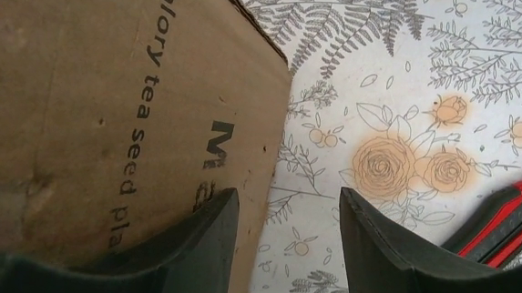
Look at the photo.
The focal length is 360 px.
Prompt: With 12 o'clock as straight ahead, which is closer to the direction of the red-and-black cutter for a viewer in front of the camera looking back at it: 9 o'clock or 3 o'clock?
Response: 9 o'clock

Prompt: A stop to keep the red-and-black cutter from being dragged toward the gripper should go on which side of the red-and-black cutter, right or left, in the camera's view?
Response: left

